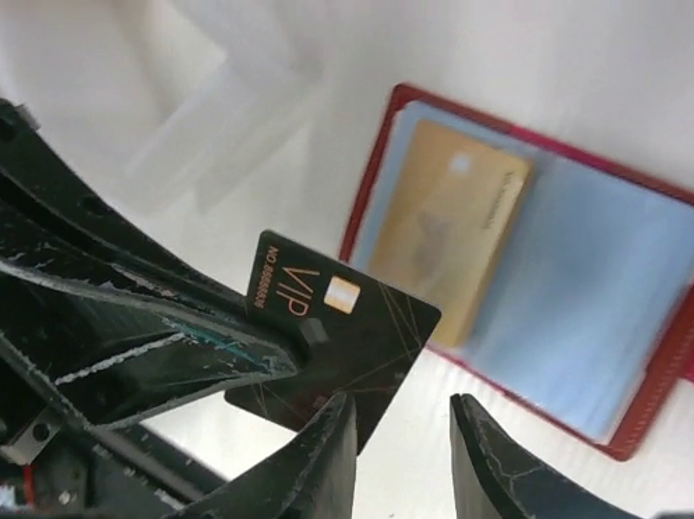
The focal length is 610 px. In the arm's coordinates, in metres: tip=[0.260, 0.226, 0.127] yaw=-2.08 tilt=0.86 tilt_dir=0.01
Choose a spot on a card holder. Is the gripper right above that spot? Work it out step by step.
Card holder: at (546, 267)
Where the gripper would land: (540, 337)
Offset right in the picture ≈ 0.002 m
Offset up in the picture ≈ 0.029 m
Picture right, in the arm's axes = (cos(yaw), sin(yaw)) = (cos(-2.08), sin(-2.08)) = (-0.487, -0.873)
Picture up, in the arm's axes = (-sin(yaw), cos(yaw)) = (0.873, -0.487)
Move = offset right × picture right + offset up × picture up = 0.002 × (-0.487, -0.873) + 0.029 × (0.873, -0.487) = (0.024, -0.016) m
New position = tip + move = (0.260, 0.226) + (0.024, -0.016) = (0.284, 0.210) m
Distance to move = √(0.024² + (-0.016)²) = 0.029 m
Lined up (within 0.02 m)? 0.029 ≥ 0.02, so no
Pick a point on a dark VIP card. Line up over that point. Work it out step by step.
Dark VIP card: at (337, 328)
Where the gripper would land: (540, 337)
Offset right in the picture ≈ -0.033 m
Offset up in the picture ≈ 0.015 m
Picture right, in the arm's axes = (cos(yaw), sin(yaw)) = (cos(-2.08), sin(-2.08)) = (-0.487, -0.873)
Picture up, in the arm's axes = (-sin(yaw), cos(yaw)) = (0.873, -0.487)
Move = offset right × picture right + offset up × picture up = -0.033 × (-0.487, -0.873) + 0.015 × (0.873, -0.487) = (0.029, 0.022) m
New position = tip + move = (0.260, 0.226) + (0.029, 0.022) = (0.289, 0.248) m
Distance to move = √(0.029² + 0.022²) = 0.036 m
Already lined up (within 0.02 m)? 0.036 ≥ 0.02, so no
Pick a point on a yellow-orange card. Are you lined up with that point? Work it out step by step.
Yellow-orange card: at (447, 225)
Where the gripper would land: (540, 337)
Offset right in the picture ≈ -0.041 m
Offset up in the picture ≈ 0.045 m
Picture right, in the arm's axes = (cos(yaw), sin(yaw)) = (cos(-2.08), sin(-2.08)) = (-0.487, -0.873)
Picture up, in the arm's axes = (-sin(yaw), cos(yaw)) = (0.873, -0.487)
Move = offset right × picture right + offset up × picture up = -0.041 × (-0.487, -0.873) + 0.045 × (0.873, -0.487) = (0.059, 0.014) m
New position = tip + move = (0.260, 0.226) + (0.059, 0.014) = (0.319, 0.240) m
Distance to move = √(0.059² + 0.014²) = 0.061 m
Lined up (within 0.02 m)? 0.061 ≥ 0.02, so no
